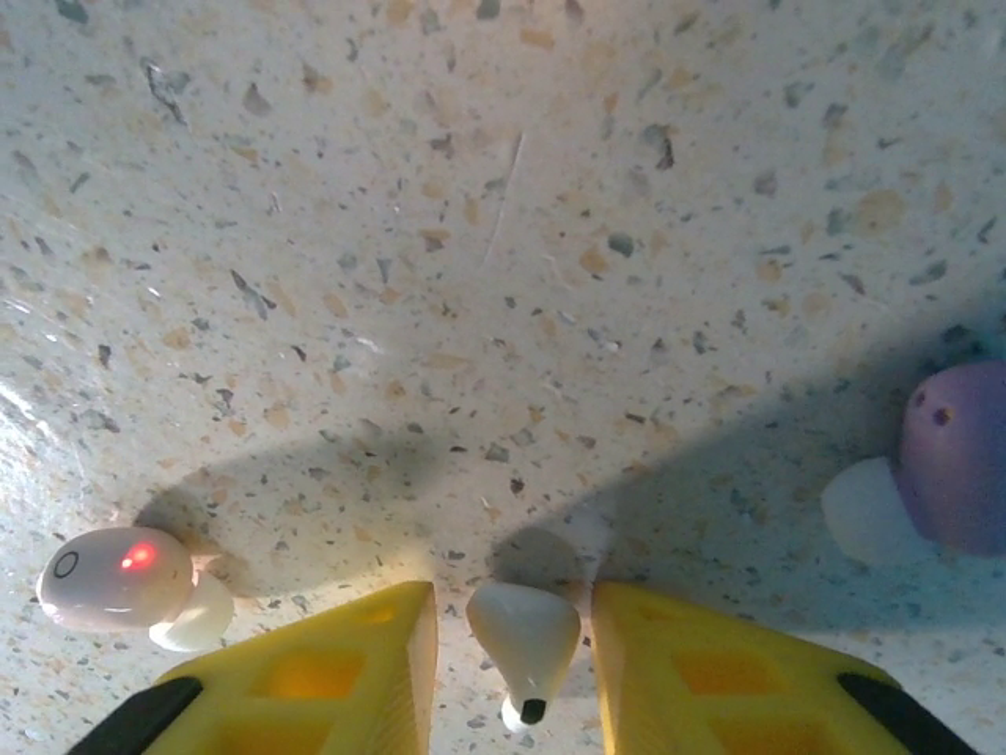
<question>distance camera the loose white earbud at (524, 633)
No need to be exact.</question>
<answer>0.09 m</answer>
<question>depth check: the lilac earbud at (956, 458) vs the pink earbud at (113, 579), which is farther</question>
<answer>The pink earbud</answer>
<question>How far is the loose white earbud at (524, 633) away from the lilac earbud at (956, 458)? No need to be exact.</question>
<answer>0.06 m</answer>
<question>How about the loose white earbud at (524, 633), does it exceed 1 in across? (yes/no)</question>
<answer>No</answer>
